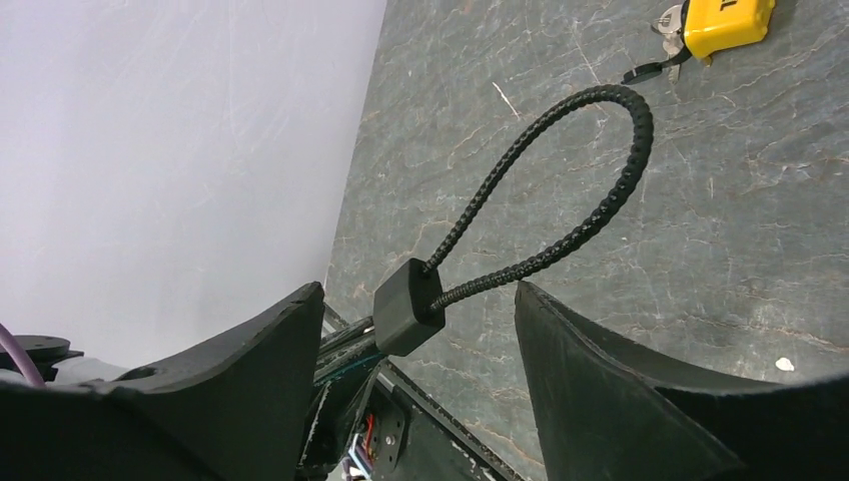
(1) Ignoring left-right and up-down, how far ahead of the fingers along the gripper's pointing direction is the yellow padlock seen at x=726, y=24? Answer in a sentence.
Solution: Along where the gripper points, the separation between its tips and the yellow padlock seen at x=726, y=24 is 16.1 cm.
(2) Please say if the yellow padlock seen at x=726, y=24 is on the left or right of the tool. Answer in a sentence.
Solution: For alignment with the yellow padlock seen at x=726, y=24, the direction of travel is right.
